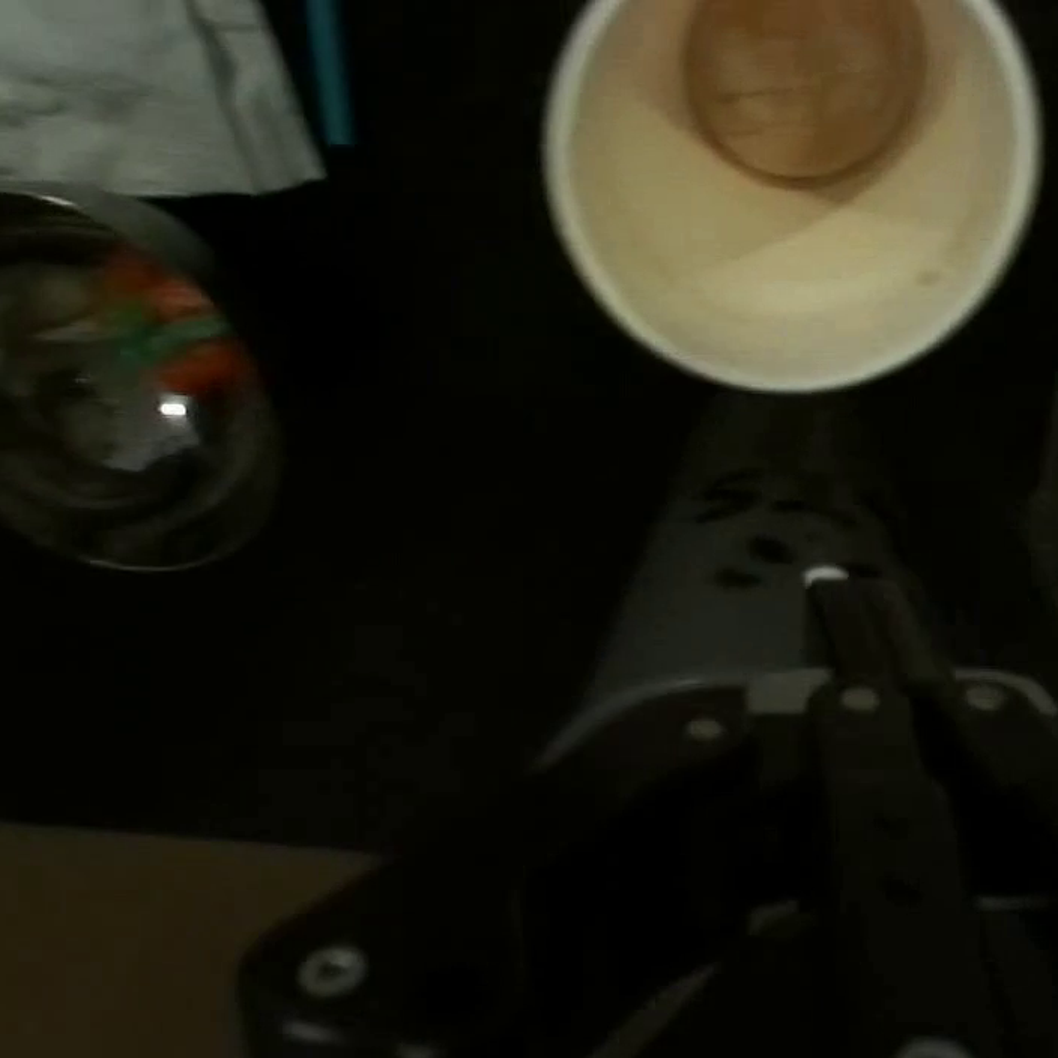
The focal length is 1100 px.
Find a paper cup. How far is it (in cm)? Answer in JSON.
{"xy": [786, 287], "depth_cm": 25.6}
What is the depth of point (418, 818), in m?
0.496
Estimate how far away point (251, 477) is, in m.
0.336
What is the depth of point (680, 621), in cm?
22.3
